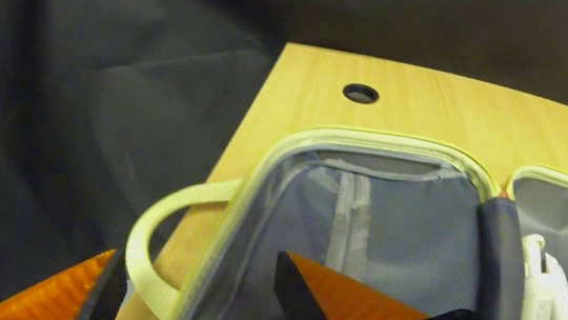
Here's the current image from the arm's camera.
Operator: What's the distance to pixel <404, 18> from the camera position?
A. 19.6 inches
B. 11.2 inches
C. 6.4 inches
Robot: A
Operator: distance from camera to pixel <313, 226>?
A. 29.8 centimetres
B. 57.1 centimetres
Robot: A
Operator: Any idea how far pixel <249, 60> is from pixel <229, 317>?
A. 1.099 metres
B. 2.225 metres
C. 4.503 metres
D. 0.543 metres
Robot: D
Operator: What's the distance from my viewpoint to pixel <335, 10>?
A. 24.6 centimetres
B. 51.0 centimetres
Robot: B
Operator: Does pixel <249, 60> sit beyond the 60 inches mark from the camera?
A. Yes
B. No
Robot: B
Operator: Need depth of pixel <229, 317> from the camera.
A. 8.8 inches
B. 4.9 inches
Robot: A
